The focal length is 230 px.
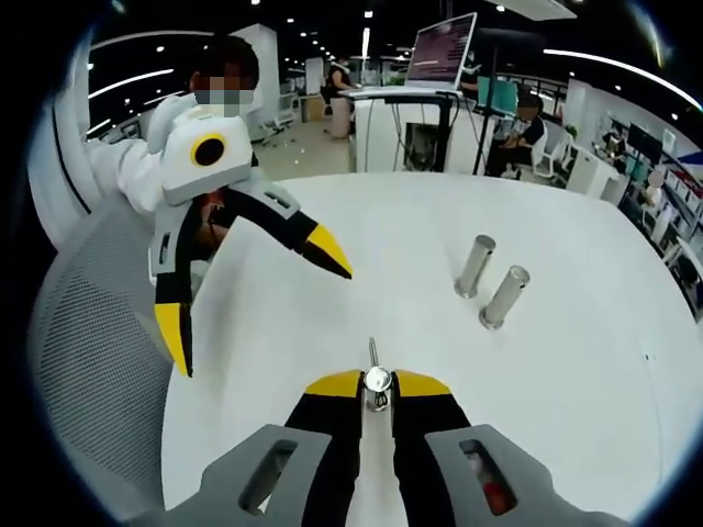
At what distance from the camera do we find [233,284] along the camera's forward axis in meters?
0.233

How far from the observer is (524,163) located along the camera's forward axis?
5.266ft

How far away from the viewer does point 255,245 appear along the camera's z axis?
0.922 feet

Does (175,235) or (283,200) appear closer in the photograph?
(175,235)

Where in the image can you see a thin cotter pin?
(371, 354)

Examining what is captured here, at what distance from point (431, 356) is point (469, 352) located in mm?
35

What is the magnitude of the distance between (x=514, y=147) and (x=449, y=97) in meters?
1.799

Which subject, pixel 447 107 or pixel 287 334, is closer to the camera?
pixel 287 334

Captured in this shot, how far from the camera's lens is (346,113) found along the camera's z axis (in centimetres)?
288.3

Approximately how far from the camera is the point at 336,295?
22.3cm

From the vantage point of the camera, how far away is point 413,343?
18.6cm

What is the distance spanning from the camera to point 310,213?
32.9cm

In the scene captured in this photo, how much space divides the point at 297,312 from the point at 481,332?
17.2 centimetres

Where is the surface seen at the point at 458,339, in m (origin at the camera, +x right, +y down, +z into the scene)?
(0.081, 0.061, 0.186)

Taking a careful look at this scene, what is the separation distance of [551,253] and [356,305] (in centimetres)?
29.7

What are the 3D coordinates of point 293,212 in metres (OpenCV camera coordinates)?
(-0.059, -0.047, 0.181)

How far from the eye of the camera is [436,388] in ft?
0.284

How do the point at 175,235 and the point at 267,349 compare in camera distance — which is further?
the point at 267,349
